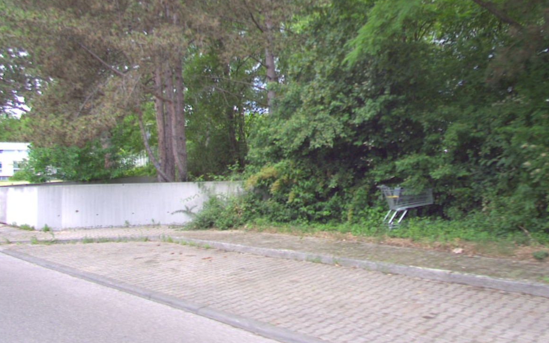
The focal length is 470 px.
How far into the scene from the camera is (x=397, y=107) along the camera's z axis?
31.3 ft

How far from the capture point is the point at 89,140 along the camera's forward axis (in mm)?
10993

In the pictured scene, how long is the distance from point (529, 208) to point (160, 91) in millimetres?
9913

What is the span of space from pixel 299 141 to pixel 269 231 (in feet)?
7.14

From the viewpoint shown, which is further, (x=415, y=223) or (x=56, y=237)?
(x=56, y=237)

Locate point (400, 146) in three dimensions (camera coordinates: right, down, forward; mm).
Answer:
(2837, -537, 10290)

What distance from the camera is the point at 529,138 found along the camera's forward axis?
22.6 ft

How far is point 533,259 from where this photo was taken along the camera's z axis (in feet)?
21.0

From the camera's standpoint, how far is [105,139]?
11.2 m

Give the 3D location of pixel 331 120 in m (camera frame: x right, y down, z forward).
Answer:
(1.19, -1.02, 9.59)

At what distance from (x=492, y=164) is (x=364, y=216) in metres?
3.35

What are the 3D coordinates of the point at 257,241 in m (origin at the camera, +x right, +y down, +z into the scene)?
(-0.33, 1.34, 9.28)

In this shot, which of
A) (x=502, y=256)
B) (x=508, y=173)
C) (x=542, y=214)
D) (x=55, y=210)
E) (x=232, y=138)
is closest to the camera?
(x=502, y=256)

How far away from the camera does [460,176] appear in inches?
354

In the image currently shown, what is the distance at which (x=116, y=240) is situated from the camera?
10895 millimetres

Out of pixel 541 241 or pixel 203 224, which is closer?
pixel 541 241

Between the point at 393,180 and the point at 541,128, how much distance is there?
3.81 metres

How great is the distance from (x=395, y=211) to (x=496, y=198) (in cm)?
209

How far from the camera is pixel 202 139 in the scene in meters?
23.1

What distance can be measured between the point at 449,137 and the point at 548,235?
7.91 feet

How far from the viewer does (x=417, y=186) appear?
32.9ft

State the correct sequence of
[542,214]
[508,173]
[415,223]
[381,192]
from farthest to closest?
[381,192] > [415,223] > [508,173] > [542,214]

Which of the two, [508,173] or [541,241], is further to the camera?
[508,173]
